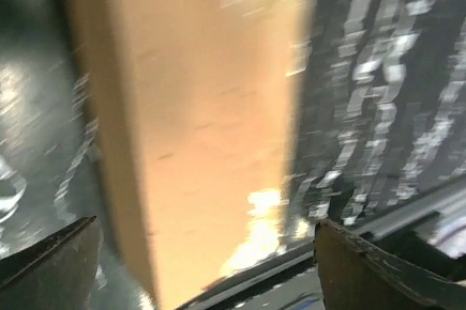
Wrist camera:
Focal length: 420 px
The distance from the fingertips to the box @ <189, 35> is 0.074m.
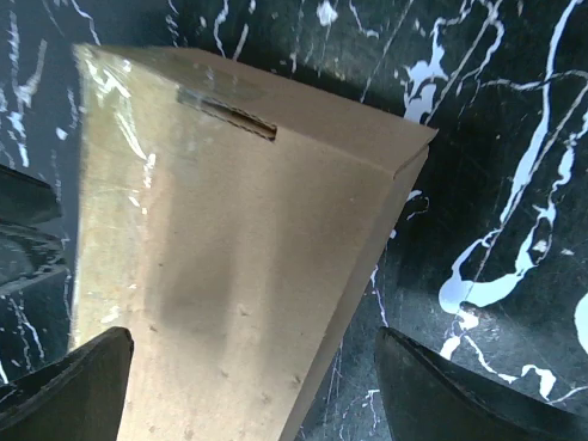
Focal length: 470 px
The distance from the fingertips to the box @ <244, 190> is 0.050m.
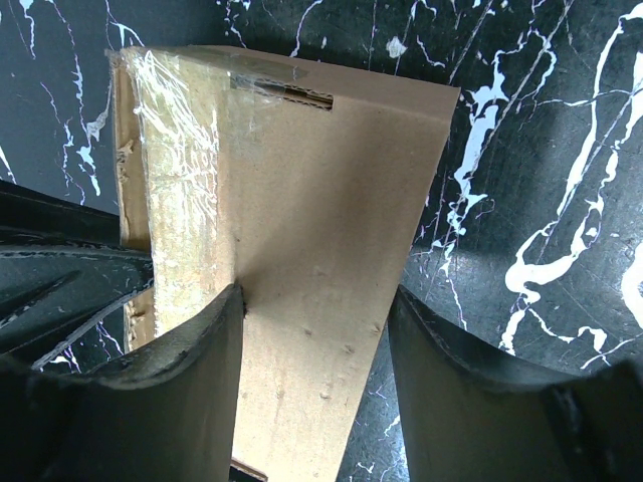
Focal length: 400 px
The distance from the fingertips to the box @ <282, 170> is 0.055m.
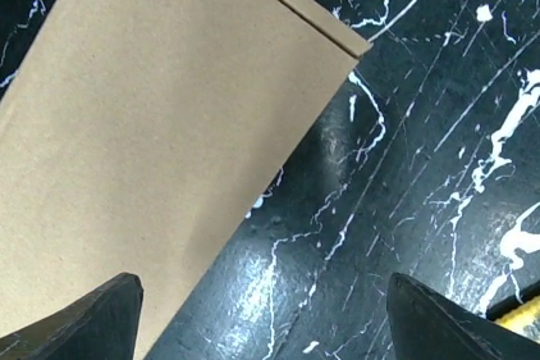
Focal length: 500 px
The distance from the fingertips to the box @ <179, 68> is 0.078m.
